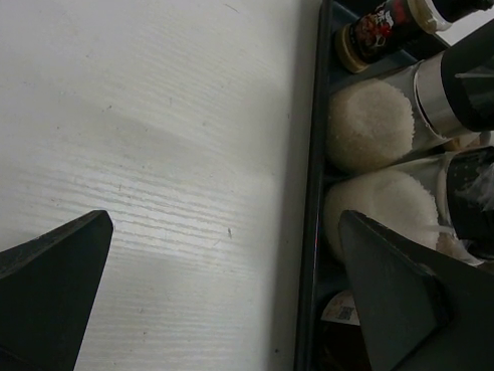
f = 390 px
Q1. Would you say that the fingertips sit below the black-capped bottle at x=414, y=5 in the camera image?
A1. yes

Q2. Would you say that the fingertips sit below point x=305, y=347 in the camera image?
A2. no

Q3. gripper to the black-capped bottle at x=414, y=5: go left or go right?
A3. right

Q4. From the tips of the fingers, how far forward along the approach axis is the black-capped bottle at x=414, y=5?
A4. 16.9 cm

